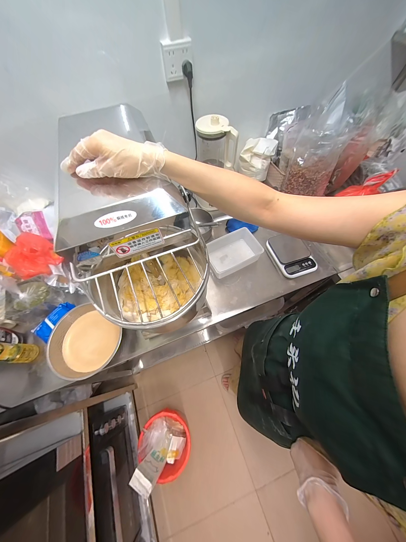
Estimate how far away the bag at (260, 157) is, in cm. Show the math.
Endpoints: (263, 137), (248, 177)
True size ~ 21.4 cm
Size in the image = sqrt((263 - 248)**2 + (177 - 137)**2) = 43 px
Focal length ~ 180 px
Distance from the camera = focal length * true size / size in the image = 180 * 21.4 / 43 = 89.6 cm
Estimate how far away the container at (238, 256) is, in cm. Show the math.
Endpoints: (211, 269), (260, 244)
True size ~ 23.8 cm
Size in the image = sqrt((260 - 211)**2 + (269 - 244)**2) = 55 px
Distance from the camera = focal length * true size / size in the image = 180 * 23.8 / 55 = 77.9 cm
